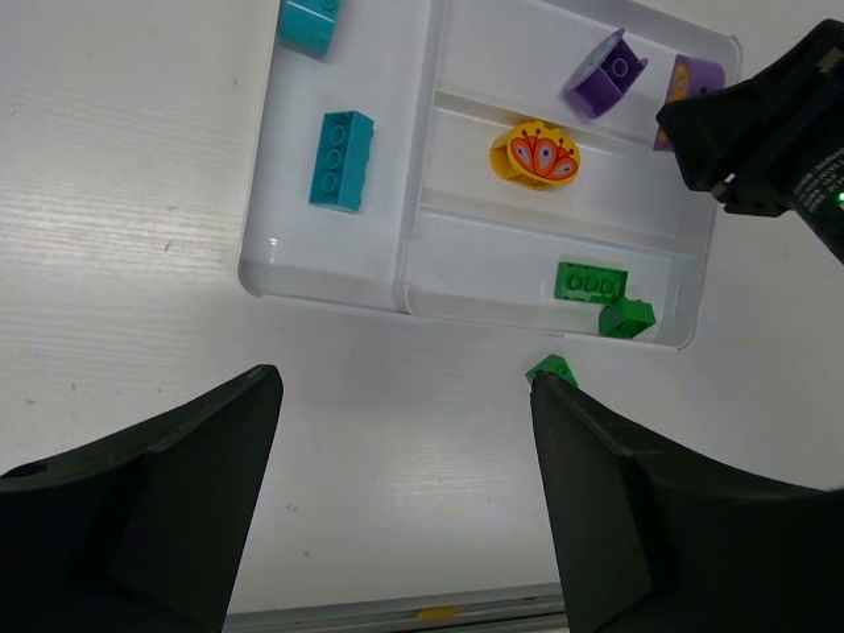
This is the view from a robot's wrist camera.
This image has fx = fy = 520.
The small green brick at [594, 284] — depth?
0.443 m

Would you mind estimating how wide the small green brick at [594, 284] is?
0.030 m

